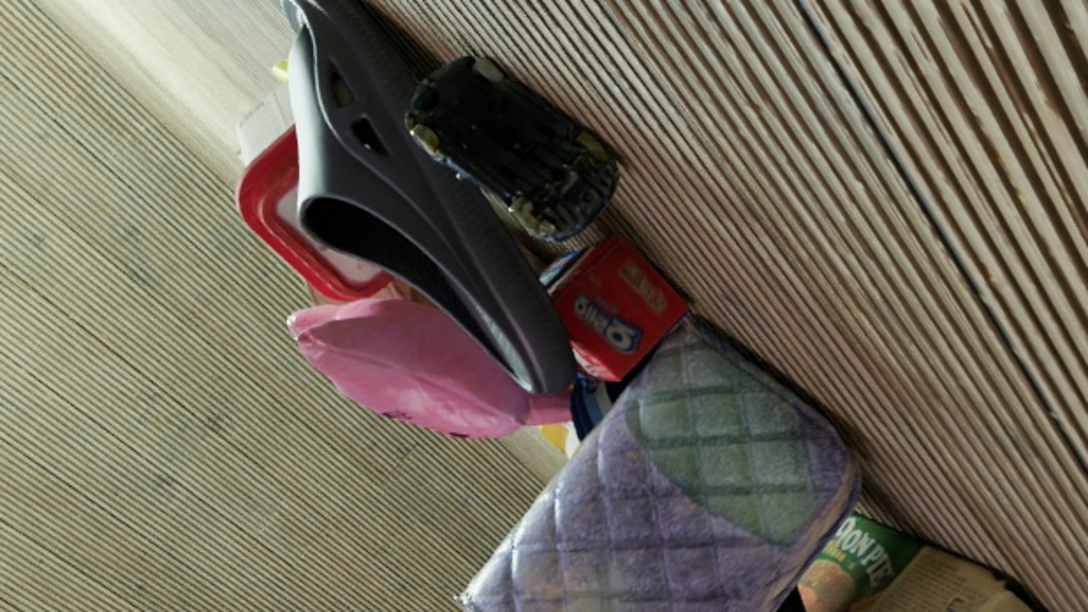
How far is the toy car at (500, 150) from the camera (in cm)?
69.9
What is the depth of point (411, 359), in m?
0.941
